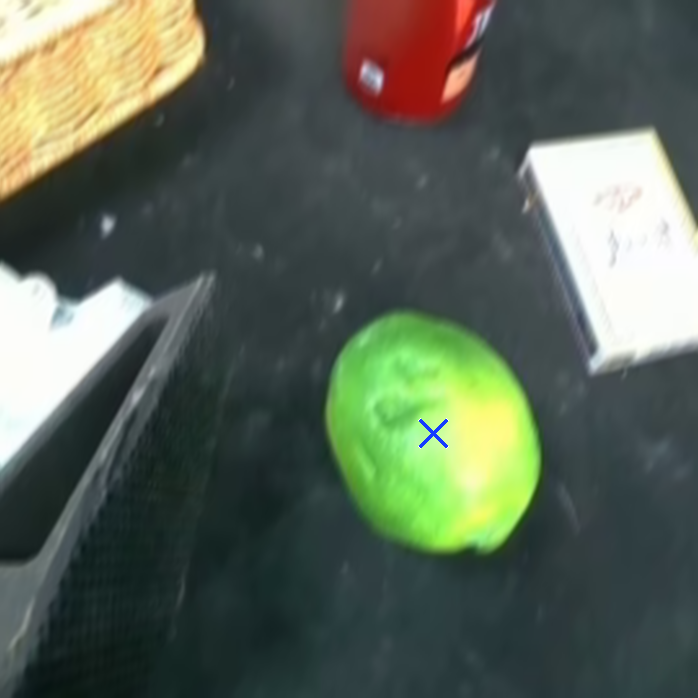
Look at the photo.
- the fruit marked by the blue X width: 6.0cm.
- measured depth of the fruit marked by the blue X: 24.8cm.
